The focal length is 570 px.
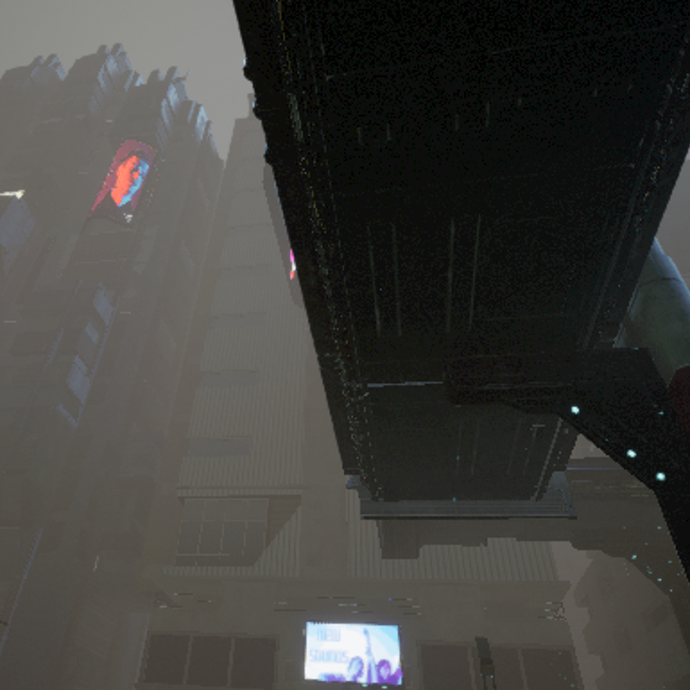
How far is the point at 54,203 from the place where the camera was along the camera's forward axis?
62.6 meters

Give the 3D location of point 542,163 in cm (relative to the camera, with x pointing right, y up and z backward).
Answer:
(258, 244, -776)

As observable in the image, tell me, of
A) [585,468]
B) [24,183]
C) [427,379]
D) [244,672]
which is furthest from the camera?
[24,183]

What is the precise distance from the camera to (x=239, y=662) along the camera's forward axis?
113ft

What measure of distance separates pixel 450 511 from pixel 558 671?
2246 centimetres

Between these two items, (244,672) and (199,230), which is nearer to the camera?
(244,672)

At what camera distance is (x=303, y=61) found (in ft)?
21.8

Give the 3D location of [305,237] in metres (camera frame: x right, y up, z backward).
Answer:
(-0.70, 1.88, -9.72)

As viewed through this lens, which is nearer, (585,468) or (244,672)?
(585,468)

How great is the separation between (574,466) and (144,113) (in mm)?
62089

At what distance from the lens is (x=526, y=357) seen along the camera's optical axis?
11098 millimetres

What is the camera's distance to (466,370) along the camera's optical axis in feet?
36.2

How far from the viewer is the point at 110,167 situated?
6381 cm

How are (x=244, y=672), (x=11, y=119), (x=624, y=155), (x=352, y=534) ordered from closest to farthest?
(x=624, y=155), (x=244, y=672), (x=352, y=534), (x=11, y=119)

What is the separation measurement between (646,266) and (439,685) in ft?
97.0

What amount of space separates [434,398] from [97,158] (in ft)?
229

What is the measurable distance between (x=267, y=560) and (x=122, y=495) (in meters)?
13.5

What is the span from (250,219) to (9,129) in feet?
137

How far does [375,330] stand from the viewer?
417 inches

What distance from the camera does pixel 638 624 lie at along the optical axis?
34672 mm

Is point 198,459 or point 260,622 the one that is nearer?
point 260,622

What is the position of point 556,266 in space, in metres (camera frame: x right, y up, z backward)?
(3.24, 1.28, -9.32)

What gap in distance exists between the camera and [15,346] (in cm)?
4605
